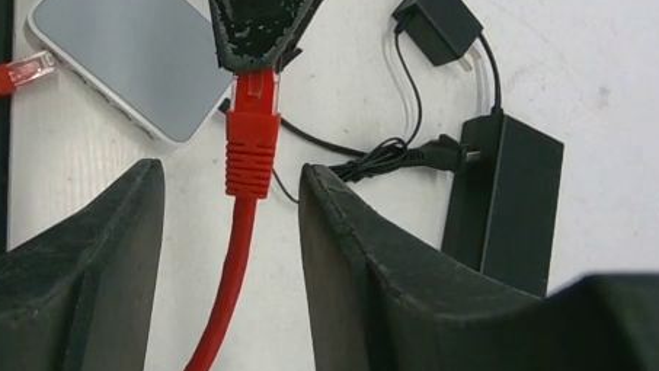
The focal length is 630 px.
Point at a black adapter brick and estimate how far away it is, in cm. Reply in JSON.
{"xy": [434, 15], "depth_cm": 40.7}
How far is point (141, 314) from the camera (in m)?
0.116
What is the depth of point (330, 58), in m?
0.395
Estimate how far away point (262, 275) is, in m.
0.348
